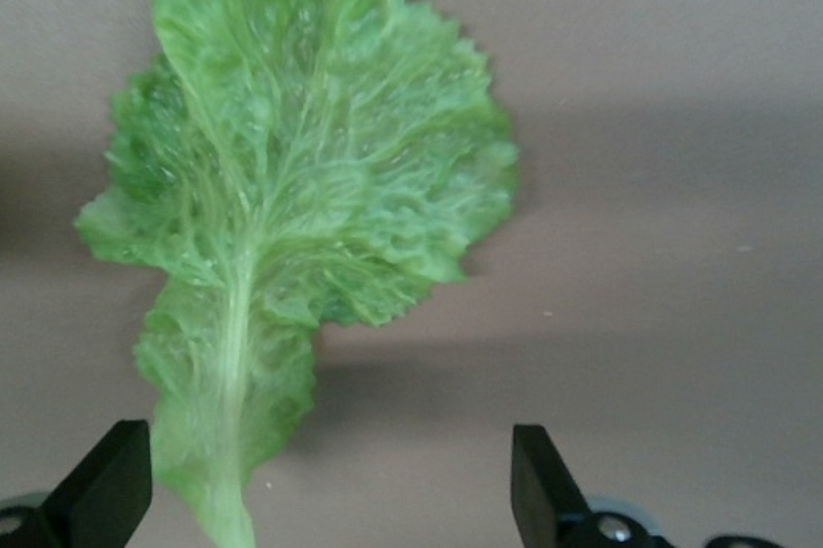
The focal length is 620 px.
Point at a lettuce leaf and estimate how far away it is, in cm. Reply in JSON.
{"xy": [294, 203], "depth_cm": 17.1}
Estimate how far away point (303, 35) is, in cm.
16.7
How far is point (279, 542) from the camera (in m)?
0.225
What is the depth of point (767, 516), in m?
0.213
